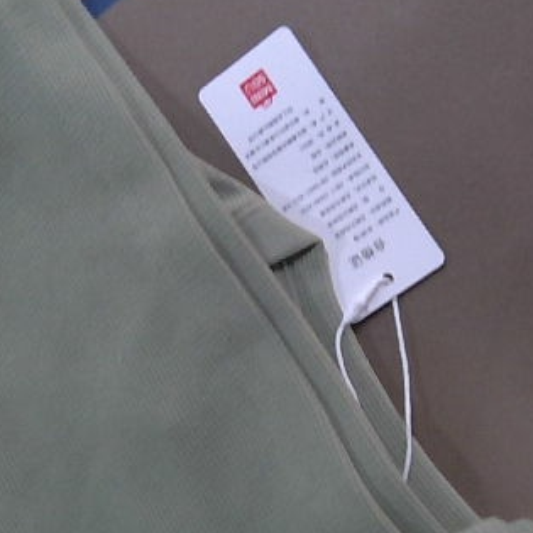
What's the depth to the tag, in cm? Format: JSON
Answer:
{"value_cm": 27.5}
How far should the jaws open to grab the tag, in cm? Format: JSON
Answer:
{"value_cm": 3.9}
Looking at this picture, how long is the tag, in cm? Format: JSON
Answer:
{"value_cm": 10.0}
